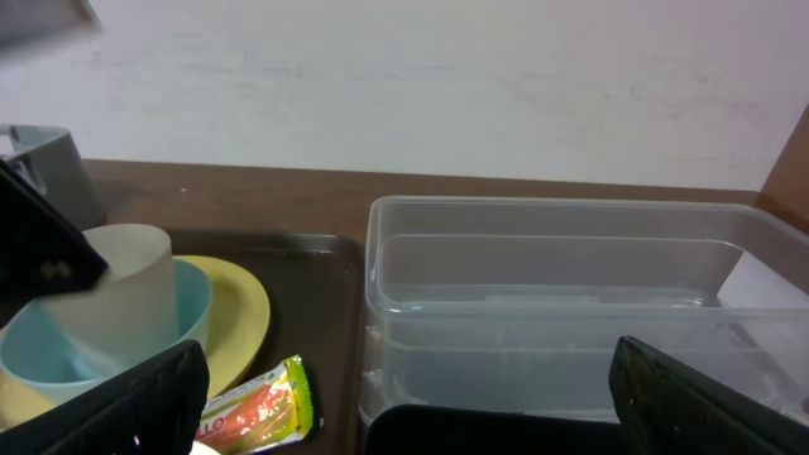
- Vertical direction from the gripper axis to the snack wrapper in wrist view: Down
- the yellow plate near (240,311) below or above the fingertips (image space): Above
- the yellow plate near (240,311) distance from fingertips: 271 millimetres
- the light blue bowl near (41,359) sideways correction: 224 millimetres to the left
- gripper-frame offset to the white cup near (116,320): 171 millimetres to the left, 82 millimetres down, 125 millimetres forward
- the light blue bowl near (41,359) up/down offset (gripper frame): 109 millimetres down
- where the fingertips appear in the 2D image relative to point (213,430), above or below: Above
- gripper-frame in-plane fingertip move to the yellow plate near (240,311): 131 millimetres to the left, 129 millimetres down
